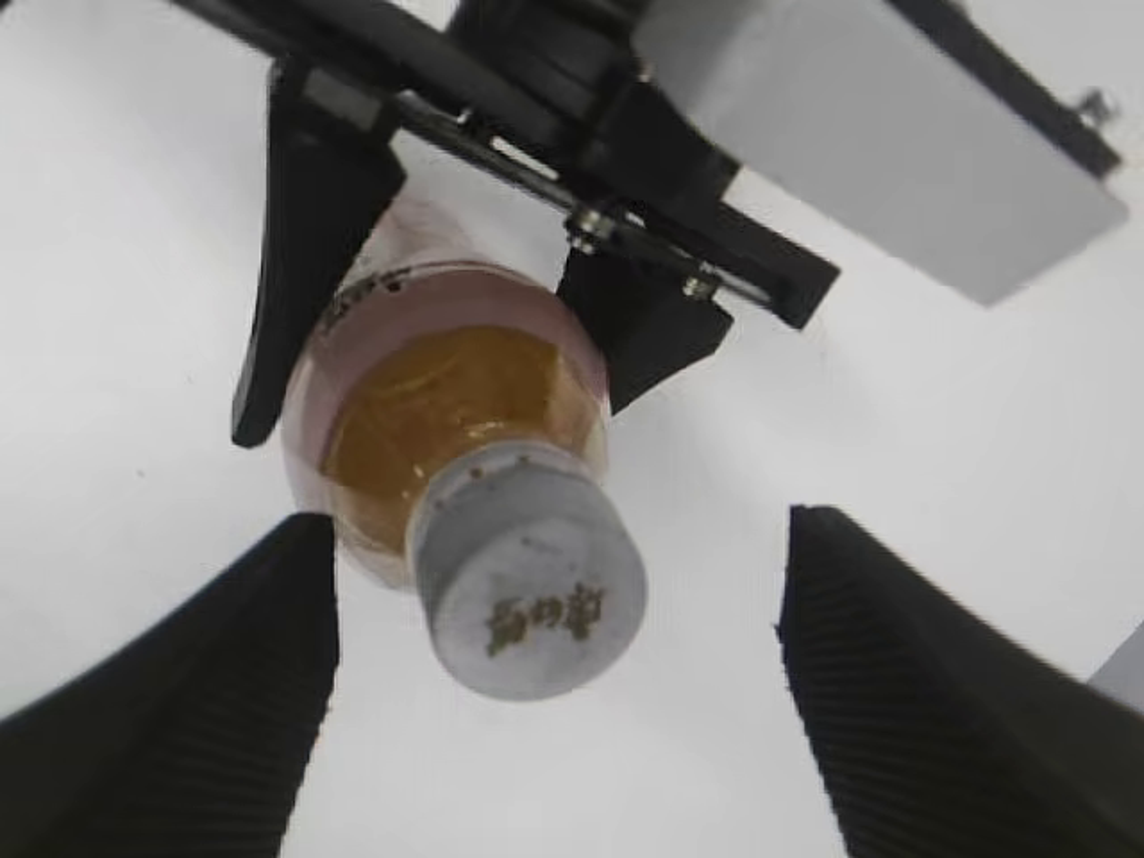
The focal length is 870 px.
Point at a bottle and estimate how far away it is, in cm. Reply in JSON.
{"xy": [447, 410], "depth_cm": 13.1}
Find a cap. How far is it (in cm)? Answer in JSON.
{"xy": [526, 563], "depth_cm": 10.4}
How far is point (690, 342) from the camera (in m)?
0.191
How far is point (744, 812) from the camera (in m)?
0.423
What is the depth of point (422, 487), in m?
0.125
